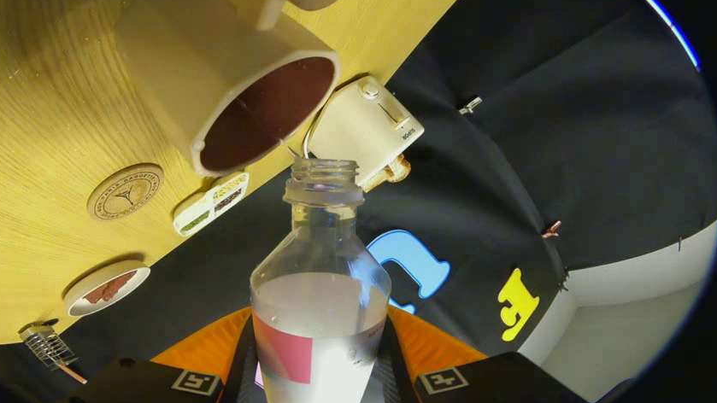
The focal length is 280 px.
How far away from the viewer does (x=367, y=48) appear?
0.357m

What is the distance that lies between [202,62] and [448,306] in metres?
1.018

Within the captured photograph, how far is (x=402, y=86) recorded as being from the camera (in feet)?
3.571

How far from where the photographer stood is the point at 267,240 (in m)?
0.693

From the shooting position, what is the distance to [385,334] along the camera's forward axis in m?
0.114

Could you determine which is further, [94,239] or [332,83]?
[94,239]

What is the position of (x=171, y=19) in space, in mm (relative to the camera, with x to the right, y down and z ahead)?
(-63, -74, 61)

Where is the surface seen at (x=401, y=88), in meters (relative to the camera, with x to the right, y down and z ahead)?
(0.192, -0.541, 1.084)

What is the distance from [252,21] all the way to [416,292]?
2.967 ft

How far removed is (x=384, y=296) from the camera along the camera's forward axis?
0.110 meters

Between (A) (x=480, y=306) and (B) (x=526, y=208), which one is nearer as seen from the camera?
(A) (x=480, y=306)

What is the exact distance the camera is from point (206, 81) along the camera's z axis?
5.9cm

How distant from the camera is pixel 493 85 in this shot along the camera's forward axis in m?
0.947

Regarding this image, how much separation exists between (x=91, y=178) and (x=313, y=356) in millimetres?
219

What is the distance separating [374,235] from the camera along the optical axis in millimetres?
834

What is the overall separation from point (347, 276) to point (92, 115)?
18.4cm

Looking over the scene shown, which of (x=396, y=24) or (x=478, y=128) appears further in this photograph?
(x=478, y=128)

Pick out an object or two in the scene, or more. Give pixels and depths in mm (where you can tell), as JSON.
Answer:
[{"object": "small round dish", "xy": [107, 289], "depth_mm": 274}, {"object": "wooden table", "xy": [26, 129]}, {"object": "little metal rack", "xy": [47, 344]}, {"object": "cream cup", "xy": [222, 76], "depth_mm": 59}, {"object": "knob", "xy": [370, 90], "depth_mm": 445}, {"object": "clear plastic bottle", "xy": [320, 299]}]
